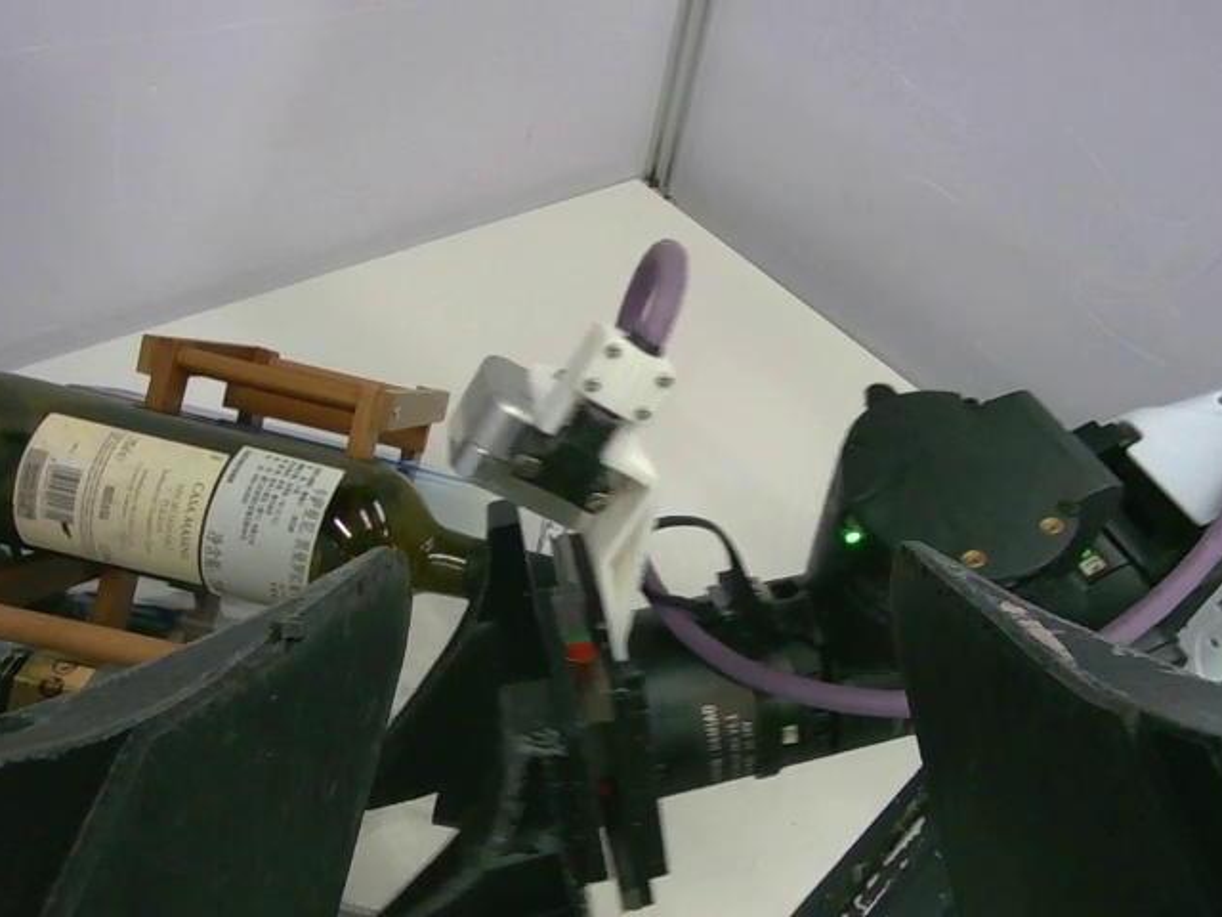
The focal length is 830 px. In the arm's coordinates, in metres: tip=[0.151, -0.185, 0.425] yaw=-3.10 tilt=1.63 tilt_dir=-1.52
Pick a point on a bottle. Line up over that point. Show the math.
Bottle: at (231, 511)
Where the gripper would land: (598, 723)
Error right in the image ≈ -0.143 m
Error up in the image ≈ 0.128 m
Image right, in the arm's axes = (cos(yaw), sin(yaw)) = (cos(-3.10), sin(-3.10)) = (-0.999, -0.042)
Image up, in the arm's axes = (-sin(yaw), cos(yaw)) = (0.042, -0.999)
Move = error right × image right + error up × image up = -0.143 × (-0.999, -0.042) + 0.128 × (0.042, -0.999) = (0.148, -0.122) m
Goal = tip + move = (0.151, -0.185) + (0.148, -0.122) = (0.299, -0.307) m
Distance to move = √(0.148² + (-0.122)²) = 0.192 m
Lined up before the move (within 0.02 m)? 0.192 ≥ 0.02, so no
